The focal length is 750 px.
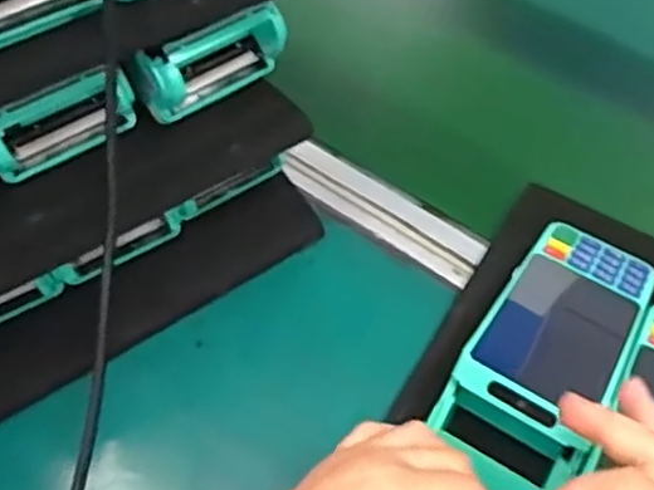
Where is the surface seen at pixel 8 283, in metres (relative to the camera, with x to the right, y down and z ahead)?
(-0.165, 0.018, 0.414)

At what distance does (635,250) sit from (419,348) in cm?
15.7

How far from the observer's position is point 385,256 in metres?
0.494

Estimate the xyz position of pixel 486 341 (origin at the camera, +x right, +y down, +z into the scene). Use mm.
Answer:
(85, 50, 399)

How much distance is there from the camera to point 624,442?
29.1 cm

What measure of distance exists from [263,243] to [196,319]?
0.067m

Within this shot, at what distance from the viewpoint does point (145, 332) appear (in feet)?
1.571

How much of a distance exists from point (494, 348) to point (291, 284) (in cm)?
15.0

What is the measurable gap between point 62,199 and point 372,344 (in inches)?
7.99

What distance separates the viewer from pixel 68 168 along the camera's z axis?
42.7 centimetres

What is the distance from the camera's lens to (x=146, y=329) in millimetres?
479

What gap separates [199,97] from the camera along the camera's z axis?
0.429 meters

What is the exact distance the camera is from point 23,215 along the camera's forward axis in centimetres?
40.8

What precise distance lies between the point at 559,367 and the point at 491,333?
0.128 feet

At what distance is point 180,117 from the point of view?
1.417 feet

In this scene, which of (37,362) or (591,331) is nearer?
(591,331)

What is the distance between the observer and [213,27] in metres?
0.383

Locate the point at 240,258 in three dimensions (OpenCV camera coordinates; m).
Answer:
(-0.055, 0.007, 0.506)

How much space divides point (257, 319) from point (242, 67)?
6.24 inches
